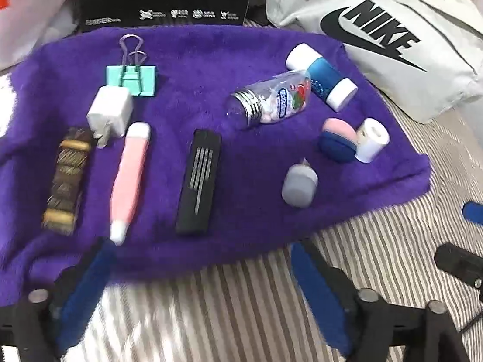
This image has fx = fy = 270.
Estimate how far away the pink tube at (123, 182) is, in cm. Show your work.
Physical span ~ 1.8 cm
Opposite edges: (114, 180), (140, 186)
Apparent span = sqrt((140 - 114)**2 + (186 - 180)**2) = 27 px
Distance = focal length * physical span / apparent span = 270 * 1.8 / 27 = 18.0 cm
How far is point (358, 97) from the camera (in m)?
0.249
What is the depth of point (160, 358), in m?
0.129
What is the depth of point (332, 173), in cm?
20.9
